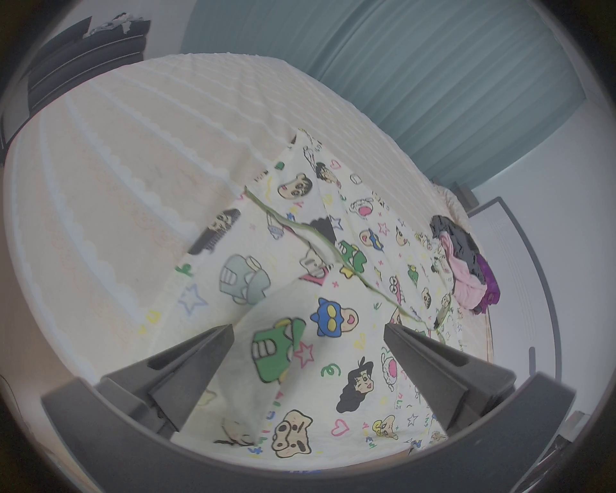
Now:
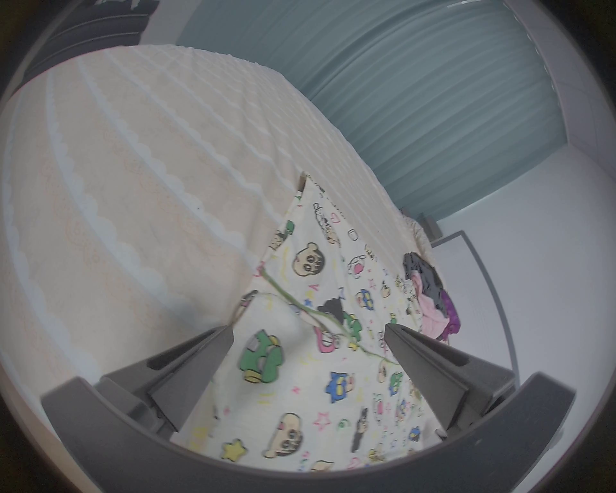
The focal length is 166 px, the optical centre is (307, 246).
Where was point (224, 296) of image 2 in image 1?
[205, 210]
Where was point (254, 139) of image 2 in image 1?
[248, 110]
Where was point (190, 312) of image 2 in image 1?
[174, 218]
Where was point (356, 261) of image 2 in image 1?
[361, 203]
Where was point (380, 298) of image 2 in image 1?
[393, 244]
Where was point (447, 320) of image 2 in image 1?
[484, 287]
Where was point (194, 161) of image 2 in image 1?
[193, 128]
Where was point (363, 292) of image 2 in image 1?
[370, 232]
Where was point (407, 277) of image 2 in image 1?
[434, 237]
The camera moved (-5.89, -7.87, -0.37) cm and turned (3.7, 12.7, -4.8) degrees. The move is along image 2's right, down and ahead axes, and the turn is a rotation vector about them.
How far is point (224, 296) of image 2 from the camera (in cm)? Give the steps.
Same point in image 1: (205, 210)
Lens distortion: too large to triangulate
Depth ≈ 12.7 cm
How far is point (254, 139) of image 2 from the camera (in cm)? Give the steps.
Same point in image 1: (248, 110)
Lens distortion: too large to triangulate
Depth ≈ 24.9 cm
